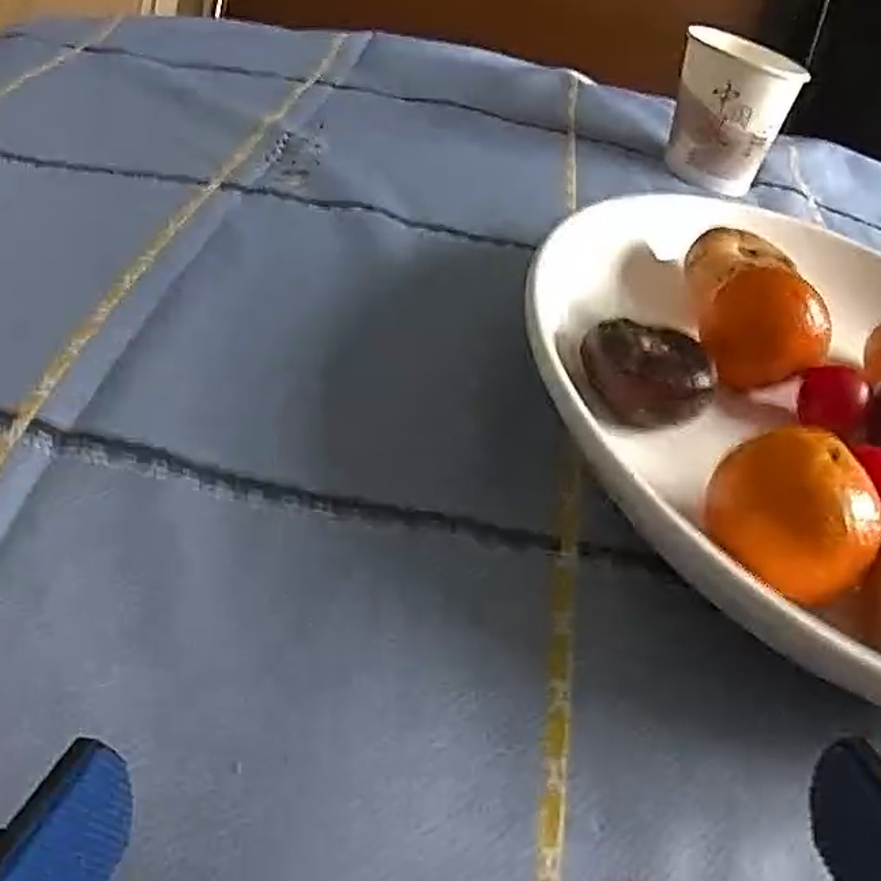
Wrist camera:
Planning a pinch grasp: is the dark wrinkled fruit located at (651, 377) narrower than the 0.095 meters finger gap?

Yes.

How far back from the lens is the dark wrinkled fruit located at (651, 377)? Answer in a sentence.

It's about 0.242 meters away.

Is it the white paper cup or the white plate that's closer to the camera? Tell me briefly.

Looks like the white plate.

